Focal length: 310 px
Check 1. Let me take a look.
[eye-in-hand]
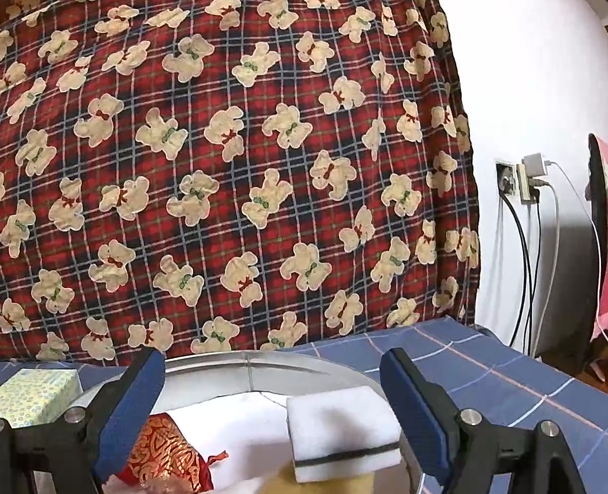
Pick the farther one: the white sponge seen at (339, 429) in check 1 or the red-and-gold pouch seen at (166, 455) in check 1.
Comparing the white sponge seen at (339, 429) in check 1 with the red-and-gold pouch seen at (166, 455) in check 1, the object at greater depth is the red-and-gold pouch.
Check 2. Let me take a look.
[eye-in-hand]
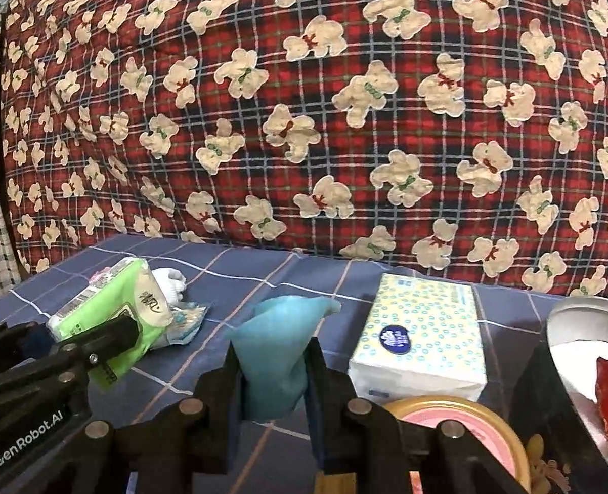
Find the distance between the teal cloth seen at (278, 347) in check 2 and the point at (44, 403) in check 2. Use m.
The direct distance between the teal cloth seen at (278, 347) in check 2 and the point at (44, 403) in check 2 works out to 0.080 metres.
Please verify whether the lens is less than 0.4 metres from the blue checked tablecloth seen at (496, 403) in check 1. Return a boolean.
True
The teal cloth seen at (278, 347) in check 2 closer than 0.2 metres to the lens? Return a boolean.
True
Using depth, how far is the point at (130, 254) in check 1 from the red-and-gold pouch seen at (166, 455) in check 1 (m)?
The direct distance between the point at (130, 254) in check 1 and the red-and-gold pouch seen at (166, 455) in check 1 works out to 0.298 metres.
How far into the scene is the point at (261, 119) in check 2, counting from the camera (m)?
The scene depth at the point at (261, 119) in check 2 is 0.365 metres.
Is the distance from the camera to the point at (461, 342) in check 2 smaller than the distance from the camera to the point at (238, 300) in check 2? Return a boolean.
True
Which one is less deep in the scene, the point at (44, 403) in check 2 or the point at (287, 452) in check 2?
Measured from the camera, the closer of the point at (44, 403) in check 2 and the point at (287, 452) in check 2 is the point at (44, 403) in check 2.
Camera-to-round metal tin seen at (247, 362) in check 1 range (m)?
Looking through the camera, the round metal tin seen at (247, 362) in check 1 is about 0.301 metres away.
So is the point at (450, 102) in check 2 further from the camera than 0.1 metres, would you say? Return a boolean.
True
